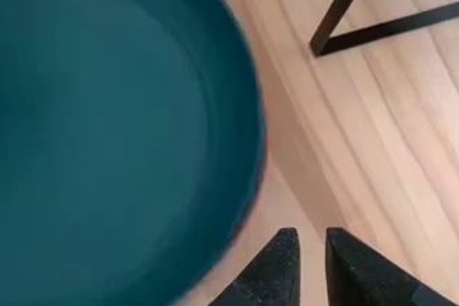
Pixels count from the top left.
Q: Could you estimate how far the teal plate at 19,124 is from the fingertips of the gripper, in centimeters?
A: Roughly 18.7cm
